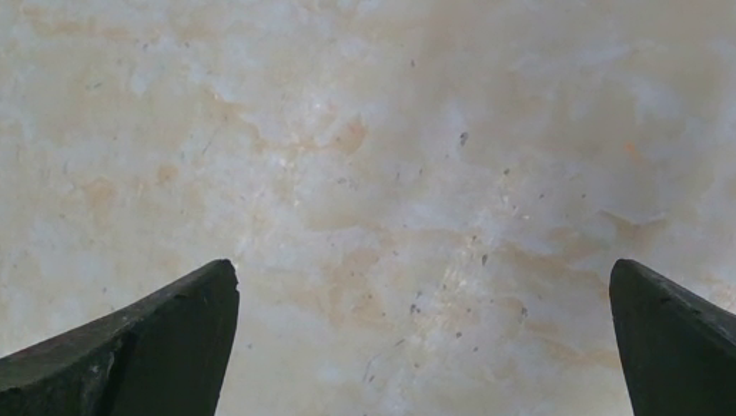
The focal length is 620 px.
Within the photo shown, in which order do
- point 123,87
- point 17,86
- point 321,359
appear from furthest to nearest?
point 17,86, point 123,87, point 321,359

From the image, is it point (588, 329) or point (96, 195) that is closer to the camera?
point (588, 329)

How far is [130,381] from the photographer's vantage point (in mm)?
100

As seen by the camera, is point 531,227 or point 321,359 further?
point 321,359

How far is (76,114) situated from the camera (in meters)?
0.379

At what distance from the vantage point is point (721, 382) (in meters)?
0.088

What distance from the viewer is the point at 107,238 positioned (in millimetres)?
368

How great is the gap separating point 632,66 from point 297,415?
0.232m

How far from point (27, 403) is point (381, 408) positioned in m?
0.240

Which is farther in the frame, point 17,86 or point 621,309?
point 17,86

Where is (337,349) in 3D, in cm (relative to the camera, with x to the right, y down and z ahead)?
(-1.4, 7.0, 30.9)

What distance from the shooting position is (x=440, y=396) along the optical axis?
28.8cm

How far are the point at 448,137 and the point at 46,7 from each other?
266mm

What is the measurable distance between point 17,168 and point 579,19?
1.108 ft

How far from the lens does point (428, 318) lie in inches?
11.42

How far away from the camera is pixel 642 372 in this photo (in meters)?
0.120

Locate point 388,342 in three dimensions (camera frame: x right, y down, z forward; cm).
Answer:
(1.1, 6.4, 29.9)

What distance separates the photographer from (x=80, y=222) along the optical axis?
0.377 meters

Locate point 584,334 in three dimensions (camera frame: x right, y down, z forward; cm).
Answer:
(9.4, 5.5, 26.1)

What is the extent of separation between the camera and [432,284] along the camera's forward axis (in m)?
0.289

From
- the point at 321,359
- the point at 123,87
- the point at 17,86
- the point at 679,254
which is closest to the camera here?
the point at 679,254

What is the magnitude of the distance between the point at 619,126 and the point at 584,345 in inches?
3.81

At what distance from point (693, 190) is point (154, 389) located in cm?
22.1
